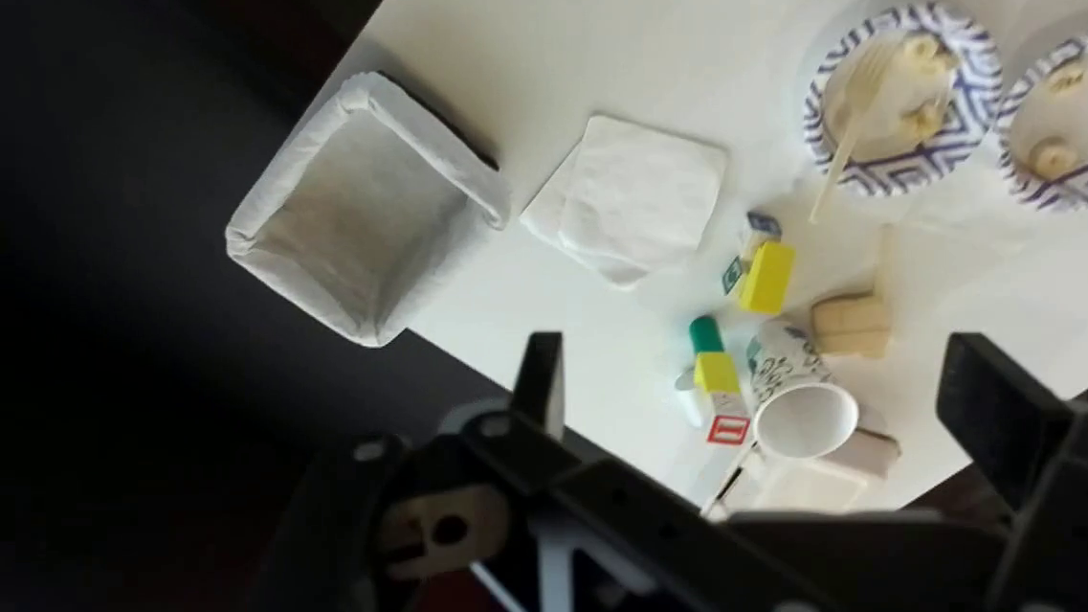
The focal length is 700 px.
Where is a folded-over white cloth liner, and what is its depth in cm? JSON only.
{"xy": [376, 200], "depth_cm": 58.3}
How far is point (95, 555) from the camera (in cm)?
81.6
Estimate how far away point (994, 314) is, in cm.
68.6
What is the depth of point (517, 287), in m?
0.652
